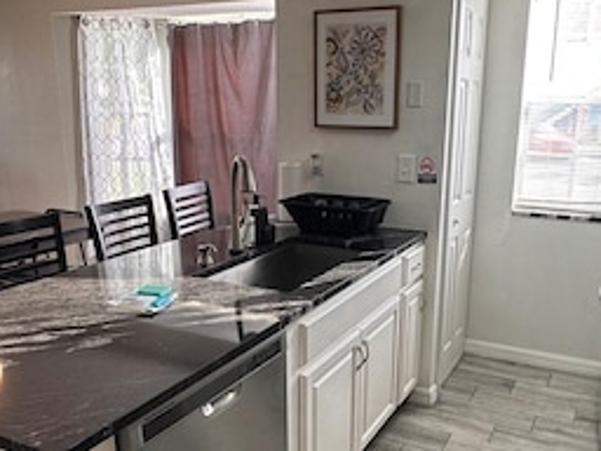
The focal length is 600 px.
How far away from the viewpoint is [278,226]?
2.92m

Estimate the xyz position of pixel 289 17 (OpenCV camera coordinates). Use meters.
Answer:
(-0.04, -1.00, 3.01)

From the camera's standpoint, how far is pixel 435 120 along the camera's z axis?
2747mm

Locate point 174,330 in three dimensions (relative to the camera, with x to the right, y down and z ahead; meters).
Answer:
(-0.34, 0.30, 1.66)

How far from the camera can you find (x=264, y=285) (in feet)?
7.97

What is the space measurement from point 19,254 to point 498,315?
2.57 m

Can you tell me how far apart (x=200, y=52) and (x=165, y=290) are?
324 cm

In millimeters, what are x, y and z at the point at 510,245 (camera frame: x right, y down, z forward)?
(1240, 128, 3412)

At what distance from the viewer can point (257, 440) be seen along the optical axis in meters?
1.66

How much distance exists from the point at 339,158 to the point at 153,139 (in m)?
2.40

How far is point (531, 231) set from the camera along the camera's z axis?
3346mm

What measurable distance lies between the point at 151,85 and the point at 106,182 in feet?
2.79

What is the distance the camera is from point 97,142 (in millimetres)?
4927

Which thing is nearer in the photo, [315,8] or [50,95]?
[315,8]

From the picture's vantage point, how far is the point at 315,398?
1.95 metres

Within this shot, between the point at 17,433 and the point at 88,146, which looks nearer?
the point at 17,433

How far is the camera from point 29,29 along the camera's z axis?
4.98m

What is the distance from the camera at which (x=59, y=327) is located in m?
1.72

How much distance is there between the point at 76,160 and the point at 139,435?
4.09 meters

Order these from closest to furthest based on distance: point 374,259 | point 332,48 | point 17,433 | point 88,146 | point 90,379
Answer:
point 17,433
point 90,379
point 374,259
point 332,48
point 88,146

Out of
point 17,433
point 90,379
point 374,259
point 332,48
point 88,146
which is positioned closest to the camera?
point 17,433

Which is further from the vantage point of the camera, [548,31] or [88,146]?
[88,146]

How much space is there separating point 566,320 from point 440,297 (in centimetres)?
91
